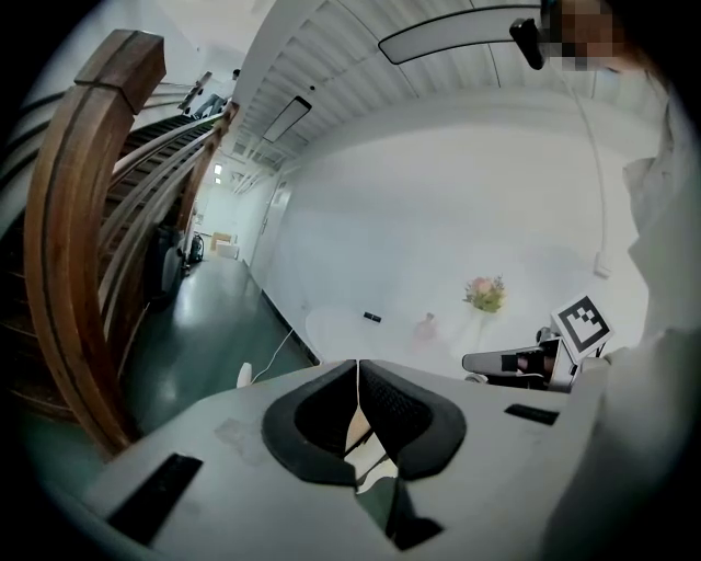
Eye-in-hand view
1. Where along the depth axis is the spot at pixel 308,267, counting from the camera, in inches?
60.3 inches
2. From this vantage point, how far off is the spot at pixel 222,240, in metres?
3.774 metres
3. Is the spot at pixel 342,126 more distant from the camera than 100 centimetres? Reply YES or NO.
YES
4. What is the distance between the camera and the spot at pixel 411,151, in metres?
0.960 metres
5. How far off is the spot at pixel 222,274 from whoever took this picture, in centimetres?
242.2 centimetres
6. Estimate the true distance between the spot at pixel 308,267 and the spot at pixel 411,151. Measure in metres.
1.284 metres
